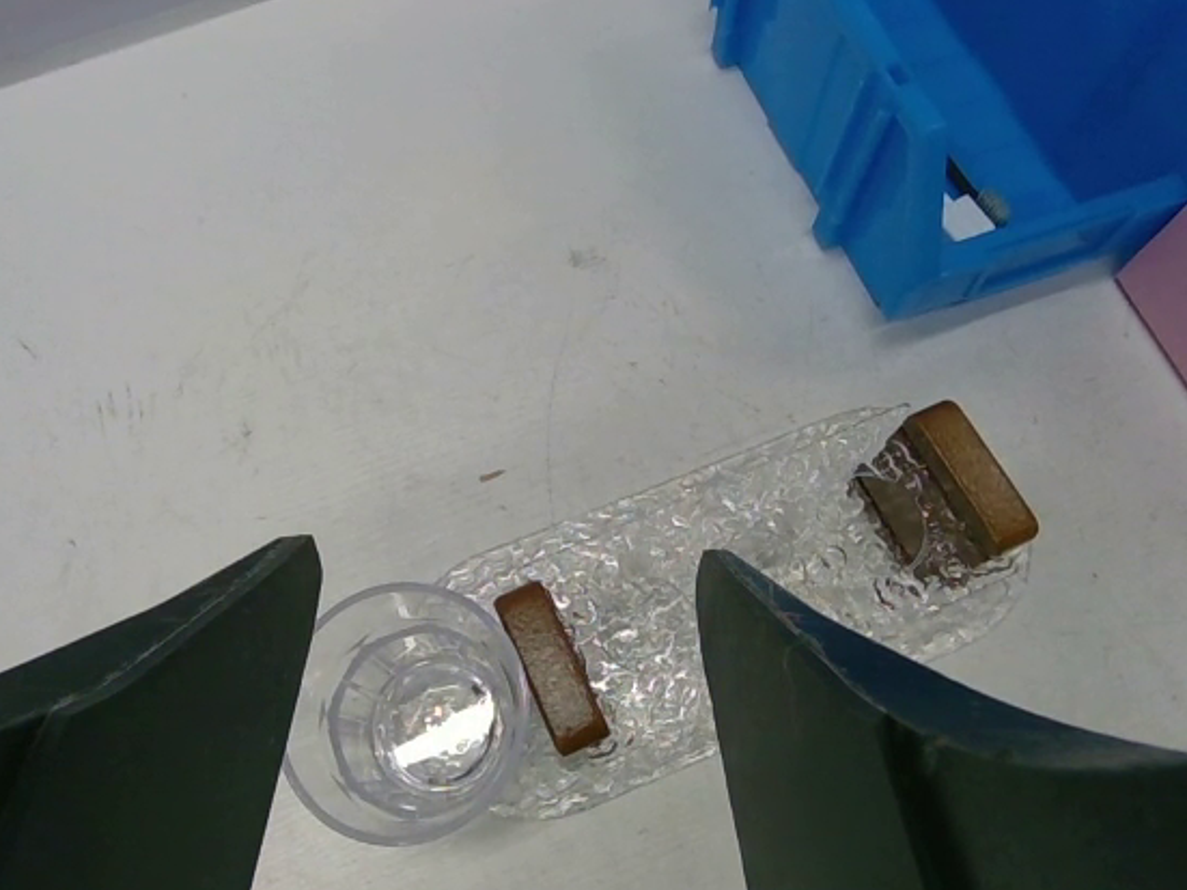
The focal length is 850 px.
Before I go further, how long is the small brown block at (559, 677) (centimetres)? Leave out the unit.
5.6
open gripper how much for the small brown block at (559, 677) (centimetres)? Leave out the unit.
1.9
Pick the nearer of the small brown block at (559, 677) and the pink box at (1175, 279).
small brown block
